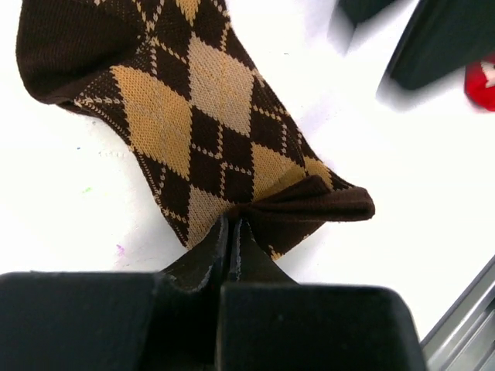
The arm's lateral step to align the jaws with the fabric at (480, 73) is 6.9 inches to the right.
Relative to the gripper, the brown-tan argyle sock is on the left.
